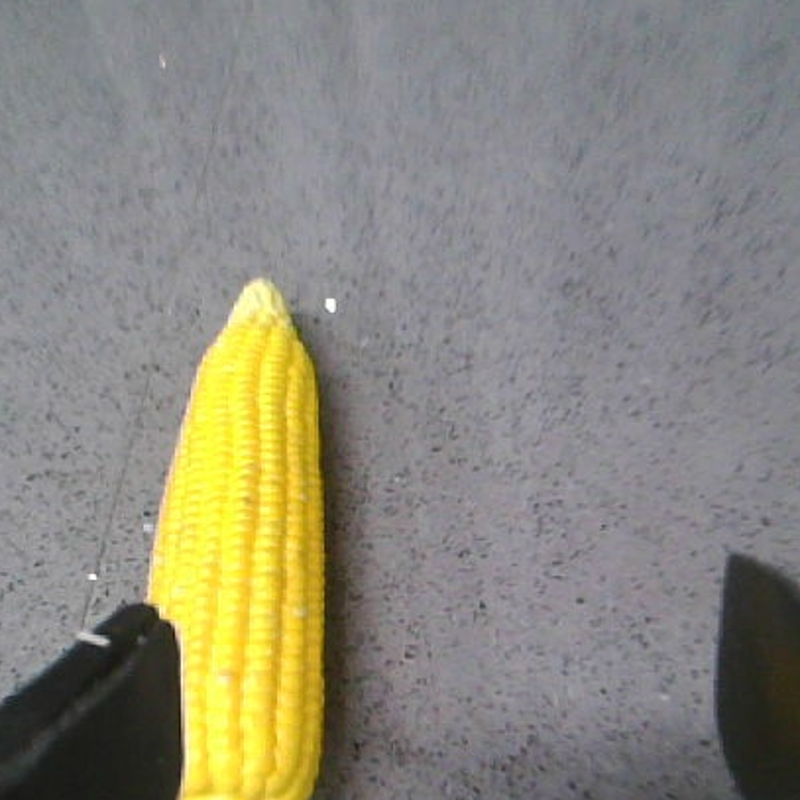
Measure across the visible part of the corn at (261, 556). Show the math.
Actual size: about 4.7 cm
Opposite edges: (154, 556), (323, 556)
Size in the image = 323 - 154 = 169 px
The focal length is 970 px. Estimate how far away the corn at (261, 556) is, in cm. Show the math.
Distance = focal length * actual size / size in the image = 970 * 4.7 / 169 = 27.0 cm
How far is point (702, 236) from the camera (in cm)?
39.4
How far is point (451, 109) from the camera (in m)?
0.45
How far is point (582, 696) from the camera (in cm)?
28.5
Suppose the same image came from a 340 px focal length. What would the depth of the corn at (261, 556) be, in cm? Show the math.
Distance = focal length * actual size / size in the image = 340 * 4.7 / 169 = 9.5 cm
